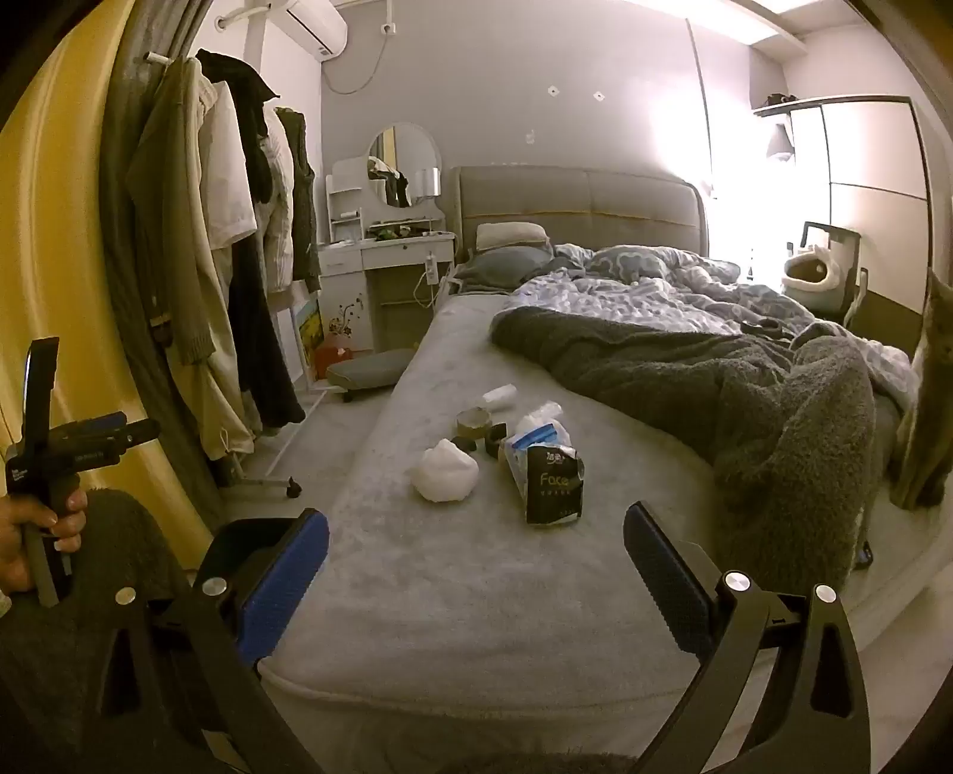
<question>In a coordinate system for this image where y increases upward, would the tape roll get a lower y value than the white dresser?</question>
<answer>yes</answer>
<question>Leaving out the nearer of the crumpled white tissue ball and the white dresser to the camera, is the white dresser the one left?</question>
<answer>yes</answer>
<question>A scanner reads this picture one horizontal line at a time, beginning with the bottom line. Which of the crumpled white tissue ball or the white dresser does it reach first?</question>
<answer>the crumpled white tissue ball</answer>
